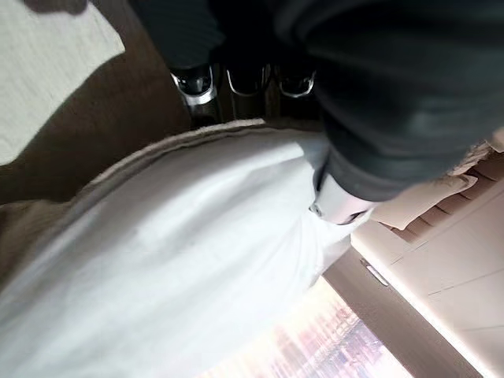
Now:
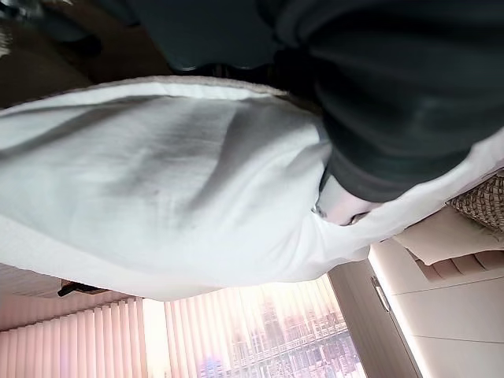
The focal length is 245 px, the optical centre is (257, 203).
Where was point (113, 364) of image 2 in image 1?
out of view
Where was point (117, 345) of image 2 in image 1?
out of view
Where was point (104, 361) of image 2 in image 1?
out of view
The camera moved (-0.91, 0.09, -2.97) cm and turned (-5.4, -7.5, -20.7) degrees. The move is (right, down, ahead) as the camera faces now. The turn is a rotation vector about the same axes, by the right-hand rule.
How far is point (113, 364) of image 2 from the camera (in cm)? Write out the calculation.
Match in image 1: out of view, so can't triangulate
Depth ≈ 185.1 cm
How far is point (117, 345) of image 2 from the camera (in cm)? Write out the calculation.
Match in image 1: out of view, so can't triangulate
Depth ≈ 193.1 cm
